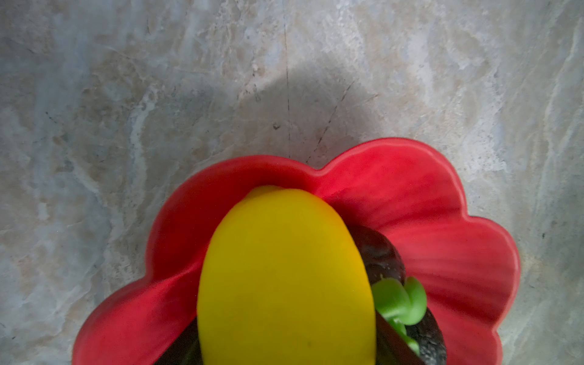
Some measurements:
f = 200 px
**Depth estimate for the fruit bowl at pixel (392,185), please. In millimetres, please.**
115 mm.

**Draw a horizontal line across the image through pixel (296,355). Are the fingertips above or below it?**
Above.

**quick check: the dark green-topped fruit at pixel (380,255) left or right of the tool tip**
Right.

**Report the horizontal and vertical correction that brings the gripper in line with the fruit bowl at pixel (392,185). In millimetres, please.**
Right 60 mm; up 37 mm.

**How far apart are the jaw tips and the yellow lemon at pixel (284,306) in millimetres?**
34 mm.

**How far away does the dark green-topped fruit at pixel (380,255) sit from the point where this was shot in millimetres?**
114 mm.

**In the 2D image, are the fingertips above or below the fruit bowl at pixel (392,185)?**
Below.

